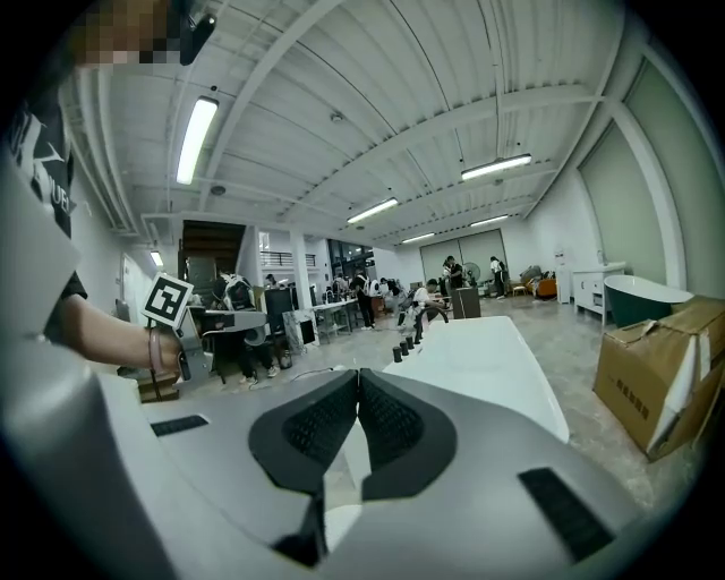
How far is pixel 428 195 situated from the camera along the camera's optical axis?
142.99 inches

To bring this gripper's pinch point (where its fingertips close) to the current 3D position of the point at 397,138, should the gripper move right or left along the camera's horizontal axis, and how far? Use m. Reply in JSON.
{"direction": "right", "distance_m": 0.474}

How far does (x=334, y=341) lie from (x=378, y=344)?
1.11 metres

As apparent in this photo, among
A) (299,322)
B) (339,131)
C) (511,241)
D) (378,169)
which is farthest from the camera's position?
(511,241)

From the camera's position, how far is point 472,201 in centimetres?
405.0

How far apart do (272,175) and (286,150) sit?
0.57 meters

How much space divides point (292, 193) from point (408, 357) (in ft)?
10.86

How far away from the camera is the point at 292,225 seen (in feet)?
12.80

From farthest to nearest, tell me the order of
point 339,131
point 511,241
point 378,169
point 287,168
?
1. point 511,241
2. point 378,169
3. point 287,168
4. point 339,131

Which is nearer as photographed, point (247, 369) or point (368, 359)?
point (247, 369)

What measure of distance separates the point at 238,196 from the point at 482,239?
6.50 m

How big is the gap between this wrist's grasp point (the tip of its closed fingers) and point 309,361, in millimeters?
2842

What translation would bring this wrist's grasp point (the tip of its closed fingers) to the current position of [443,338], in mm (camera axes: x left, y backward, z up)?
(-747, -1345, -406)

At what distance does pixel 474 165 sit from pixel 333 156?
257.7 centimetres

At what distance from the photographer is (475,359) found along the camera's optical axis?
4.407 ft

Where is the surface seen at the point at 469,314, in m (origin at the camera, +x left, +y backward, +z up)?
(-1.842, -2.663, -0.456)

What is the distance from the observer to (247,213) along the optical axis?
2.90 metres

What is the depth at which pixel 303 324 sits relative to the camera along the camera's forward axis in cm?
309.9

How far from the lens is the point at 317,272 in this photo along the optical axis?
16.281 feet

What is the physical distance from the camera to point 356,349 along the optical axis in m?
2.93

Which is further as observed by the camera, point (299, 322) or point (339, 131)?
point (299, 322)

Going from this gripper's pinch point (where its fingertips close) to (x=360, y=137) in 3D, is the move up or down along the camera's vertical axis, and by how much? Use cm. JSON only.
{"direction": "up", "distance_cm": 205.7}

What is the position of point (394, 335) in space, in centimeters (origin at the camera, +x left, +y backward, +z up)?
(-66.9, -345.1, -99.5)

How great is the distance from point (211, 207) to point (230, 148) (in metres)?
1.37

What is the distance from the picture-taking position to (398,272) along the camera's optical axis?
203.83 inches

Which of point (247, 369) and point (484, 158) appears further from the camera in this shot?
point (484, 158)

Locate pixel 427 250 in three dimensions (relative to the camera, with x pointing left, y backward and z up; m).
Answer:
(-2.114, -5.313, 1.201)
